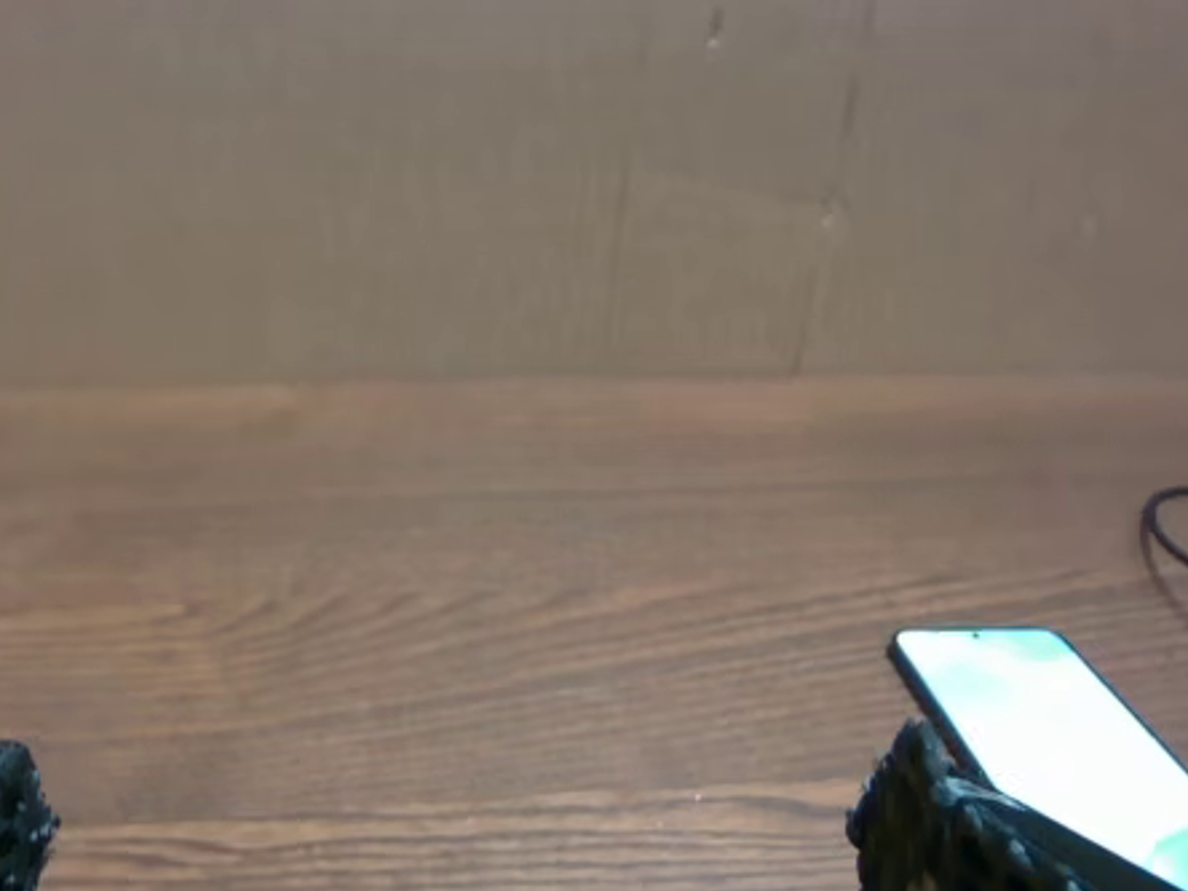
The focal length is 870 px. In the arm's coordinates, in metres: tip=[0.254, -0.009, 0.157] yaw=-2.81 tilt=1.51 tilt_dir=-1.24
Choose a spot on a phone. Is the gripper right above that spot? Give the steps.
Phone: pixel (1036, 723)
Going straight down, the gripper lands: below the image
Error right in the image ≈ 0.221 m
Error up in the image ≈ 0.176 m
Image right, in the arm's axes = (cos(yaw), sin(yaw)) = (cos(-2.81), sin(-2.81)) = (-0.946, -0.326)
Image up, in the arm's axes = (-sin(yaw), cos(yaw)) = (0.326, -0.946)
Move = error right * image right + error up * image up = 0.221 * (-0.946, -0.326) + 0.176 * (0.326, -0.946) = (-0.152, -0.239) m
Goal = tip + move = (0.254, -0.009) + (-0.152, -0.239) = (0.102, -0.248) m
Distance to move = sqrt((-0.152)^2 + (-0.239)^2) = 0.283 m
Lined up (within 0.02 m)? 0.283 >= 0.02, so no
